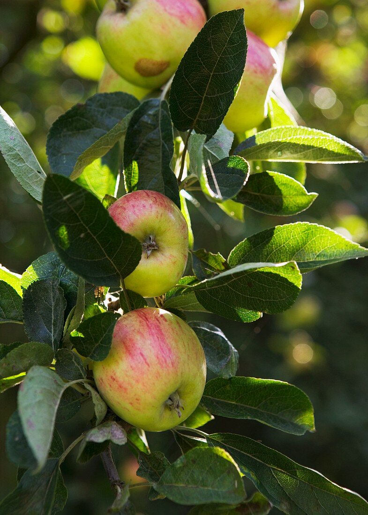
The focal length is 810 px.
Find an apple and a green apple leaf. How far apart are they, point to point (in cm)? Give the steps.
Apple: at (152, 370), depth ≈ 43.4 cm
Green apple leaf: at (298, 146), depth ≈ 48.4 cm
Offset in the image plane ≈ 15.3 cm
Depth offset = 48.4 − 43.4 = 5.0 cm
Total distance = √(offset in the image plane² + depth offset²) = √(15.3² + 5.0²) = 16.1 cm
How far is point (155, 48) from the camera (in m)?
0.542
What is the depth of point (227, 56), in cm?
45.4
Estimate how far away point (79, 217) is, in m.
0.415
